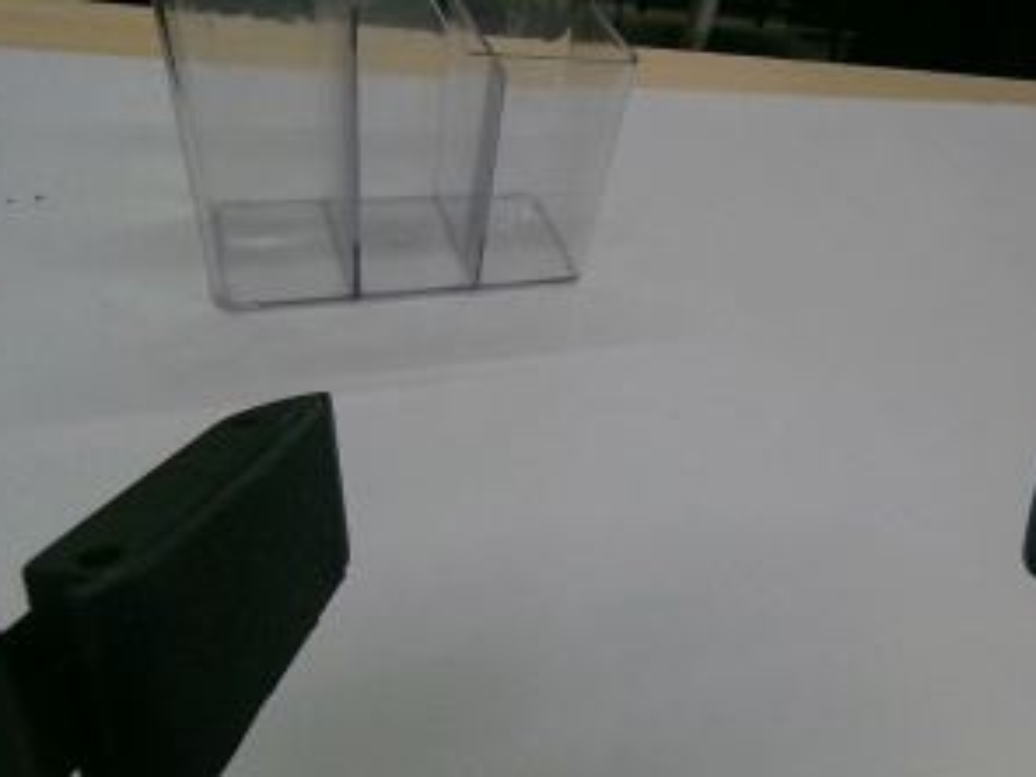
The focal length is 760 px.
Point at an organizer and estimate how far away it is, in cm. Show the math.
Position in the image: (404, 124)
Opposite edges: (187, 154), (610, 154)
Apparent size = 610 − 187 = 423 px
True size ≈ 12.3 cm
Distance from the camera = focal length × true size ÷ apparent size = 760 × 12.3 ÷ 423 = 22.1 cm
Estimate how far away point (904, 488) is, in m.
0.257
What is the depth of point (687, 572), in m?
0.213
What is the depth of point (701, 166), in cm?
37.0
